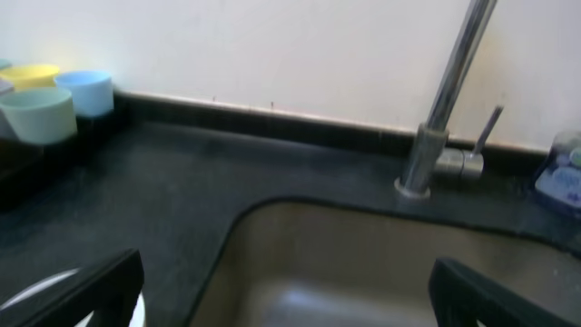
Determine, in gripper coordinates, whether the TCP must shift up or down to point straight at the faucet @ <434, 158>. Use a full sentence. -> In gripper coordinates, the vertical direction toward the faucet @ <434, 158> is down.
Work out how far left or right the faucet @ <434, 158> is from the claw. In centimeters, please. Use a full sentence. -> The off-center distance of the faucet @ <434, 158> from the gripper centerline is 17.8 centimeters right.
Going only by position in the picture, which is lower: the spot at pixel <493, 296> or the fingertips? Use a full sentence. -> The spot at pixel <493, 296> is lower in the picture.
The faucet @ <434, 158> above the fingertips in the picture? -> Yes.
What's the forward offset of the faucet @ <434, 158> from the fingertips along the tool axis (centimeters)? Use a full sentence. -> The forward distance from the fingertips along the approach axis to the faucet @ <434, 158> is 26.4 centimeters.
